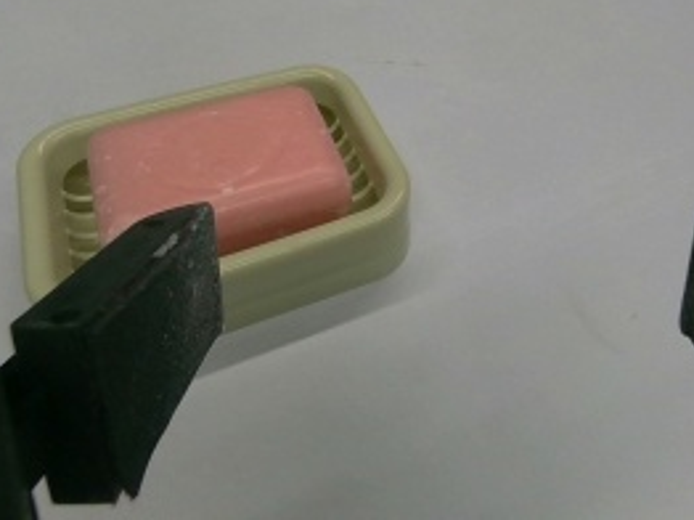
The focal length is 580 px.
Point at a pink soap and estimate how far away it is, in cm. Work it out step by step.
Position in the image: (239, 155)
Edges: (96, 206), (336, 150)
Span in pixels = sqrt((336 - 96)^2 + (206 - 150)^2) = 246 px
Real span: about 7.4 cm
Depth = focal length * real span / span in pixels = 580 * 7.4 / 246 = 17.4 cm
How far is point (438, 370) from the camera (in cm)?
18.9
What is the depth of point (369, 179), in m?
0.209
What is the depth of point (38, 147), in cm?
19.6
